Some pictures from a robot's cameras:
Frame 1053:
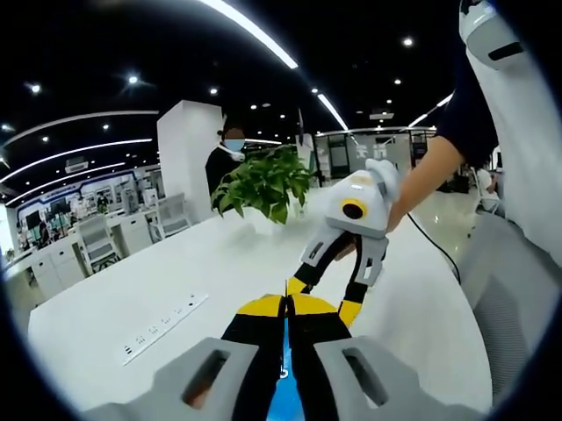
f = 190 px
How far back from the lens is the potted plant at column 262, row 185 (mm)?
629 mm
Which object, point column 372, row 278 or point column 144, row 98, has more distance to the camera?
Point column 144, row 98
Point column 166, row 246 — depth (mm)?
727 mm
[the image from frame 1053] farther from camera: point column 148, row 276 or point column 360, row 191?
Point column 148, row 276
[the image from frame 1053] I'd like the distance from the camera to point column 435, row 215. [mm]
2699 mm
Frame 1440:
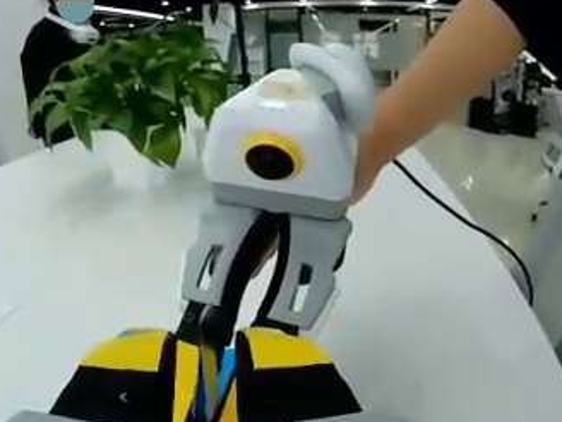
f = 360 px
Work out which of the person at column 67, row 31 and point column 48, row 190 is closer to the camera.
Point column 48, row 190
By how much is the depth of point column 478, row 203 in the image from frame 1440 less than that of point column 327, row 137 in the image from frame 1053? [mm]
2637 mm
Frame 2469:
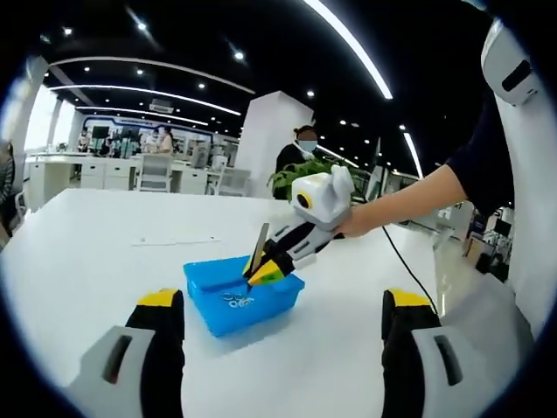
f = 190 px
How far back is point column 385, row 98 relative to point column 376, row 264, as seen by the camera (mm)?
1588 mm
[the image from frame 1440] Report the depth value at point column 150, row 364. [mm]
85 mm
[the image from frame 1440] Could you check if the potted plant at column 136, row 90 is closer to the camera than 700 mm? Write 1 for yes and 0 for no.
1
